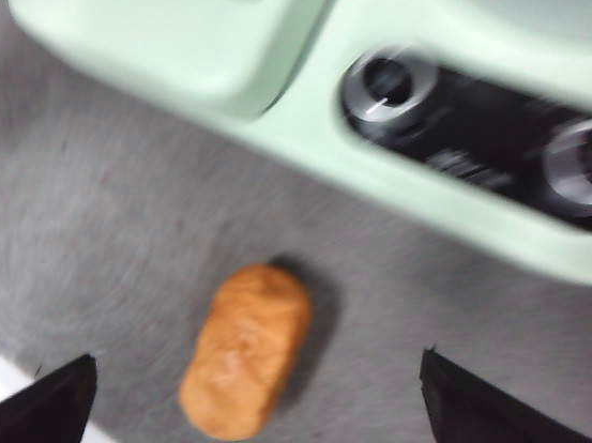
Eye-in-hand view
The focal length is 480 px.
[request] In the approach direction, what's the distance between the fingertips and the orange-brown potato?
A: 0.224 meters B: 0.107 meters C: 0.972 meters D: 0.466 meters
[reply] B
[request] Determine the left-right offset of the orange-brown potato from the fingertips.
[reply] 0.003 meters to the left
